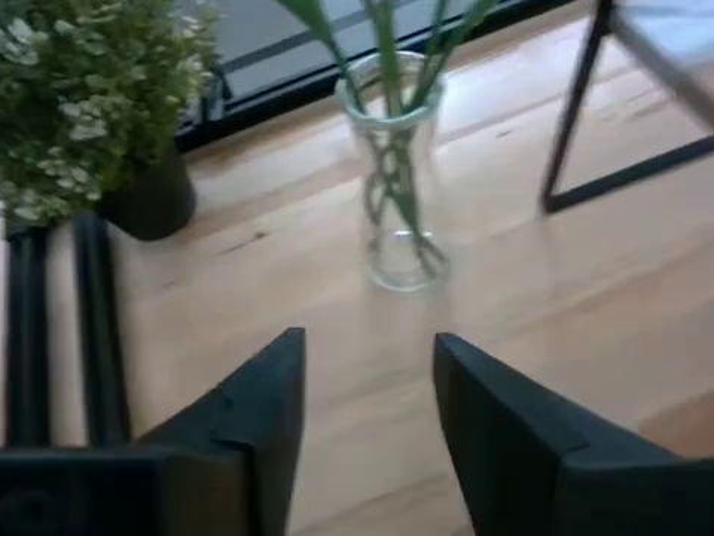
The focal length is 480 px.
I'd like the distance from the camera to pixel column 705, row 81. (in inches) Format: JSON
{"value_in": 7.1}

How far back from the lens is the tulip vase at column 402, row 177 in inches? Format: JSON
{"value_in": 9.8}

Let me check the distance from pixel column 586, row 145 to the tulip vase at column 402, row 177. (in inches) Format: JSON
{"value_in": 7.1}

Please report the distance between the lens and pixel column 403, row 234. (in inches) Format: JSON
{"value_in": 12.9}

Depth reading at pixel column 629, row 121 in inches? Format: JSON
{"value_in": 14.1}

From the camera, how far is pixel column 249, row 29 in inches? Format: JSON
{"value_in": 18.2}

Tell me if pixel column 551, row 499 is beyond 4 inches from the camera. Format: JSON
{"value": false}

